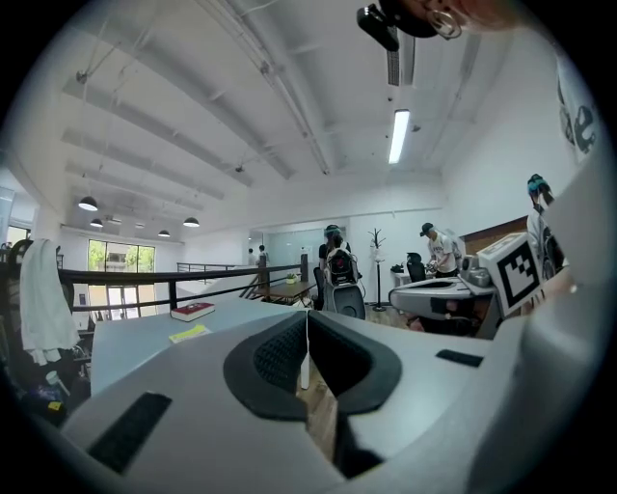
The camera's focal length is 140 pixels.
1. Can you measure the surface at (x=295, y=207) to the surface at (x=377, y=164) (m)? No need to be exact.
The segment joining the surface at (x=295, y=207) and the surface at (x=377, y=164) has a length of 2.6 meters.
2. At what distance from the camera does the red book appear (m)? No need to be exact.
The distance between the lens and the red book is 0.8 meters.
